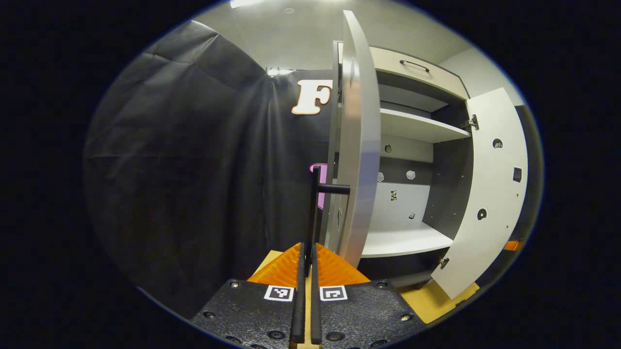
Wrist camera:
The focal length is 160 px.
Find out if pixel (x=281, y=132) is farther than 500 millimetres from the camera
Yes
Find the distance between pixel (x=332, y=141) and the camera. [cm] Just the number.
31.5
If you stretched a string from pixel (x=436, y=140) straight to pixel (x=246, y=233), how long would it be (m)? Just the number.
1.045
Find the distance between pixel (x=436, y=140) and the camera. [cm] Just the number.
48.2
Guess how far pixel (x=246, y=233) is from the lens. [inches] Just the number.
28.5
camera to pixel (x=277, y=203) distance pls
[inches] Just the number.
35.3
